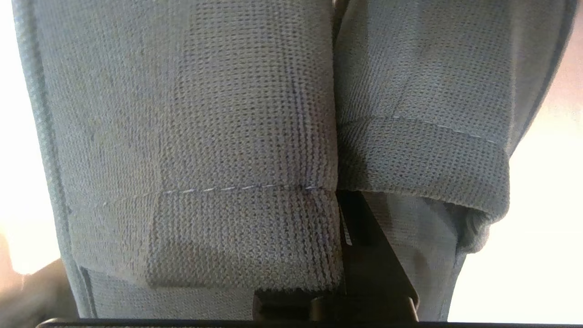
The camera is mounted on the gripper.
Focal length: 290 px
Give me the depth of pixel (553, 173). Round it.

The camera is 33cm from pixel (553, 173).

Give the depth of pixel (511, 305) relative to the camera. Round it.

40cm from the camera.

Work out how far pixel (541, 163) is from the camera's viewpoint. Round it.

It's roughly 33cm from the lens.

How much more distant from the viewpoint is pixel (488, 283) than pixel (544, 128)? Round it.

Pixel (488, 283) is 8cm farther back.

